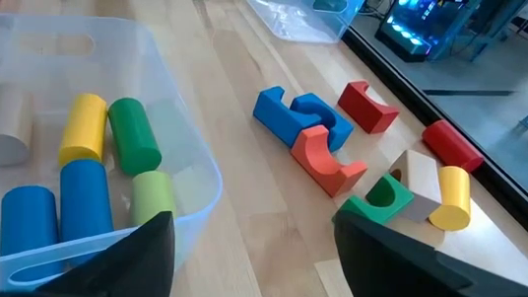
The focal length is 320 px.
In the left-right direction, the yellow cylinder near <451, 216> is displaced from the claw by 18.5 cm right.
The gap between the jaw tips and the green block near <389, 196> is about 20.4 cm.
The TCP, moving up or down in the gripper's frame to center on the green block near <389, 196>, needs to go 5.4 cm down.
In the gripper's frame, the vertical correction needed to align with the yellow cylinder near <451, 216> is 7.3 cm down.
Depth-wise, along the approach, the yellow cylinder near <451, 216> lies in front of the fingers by 15.3 cm.
